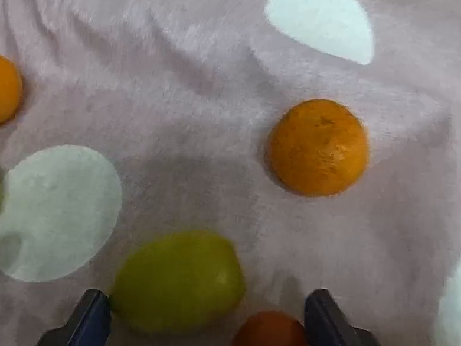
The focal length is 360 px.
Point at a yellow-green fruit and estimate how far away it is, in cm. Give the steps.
Pixel: (176, 282)
Opposite edges: (159, 237), (191, 330)
Size in pixels = √((191 - 159)² + (330 - 237)²) = 98 px
Real size ≈ 3.1 cm
Depth = focal length × real size / size in pixels = 360 × 3.1 / 98 = 11.4 cm
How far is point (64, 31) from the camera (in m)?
0.177
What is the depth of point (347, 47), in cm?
18.2
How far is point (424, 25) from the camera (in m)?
0.177
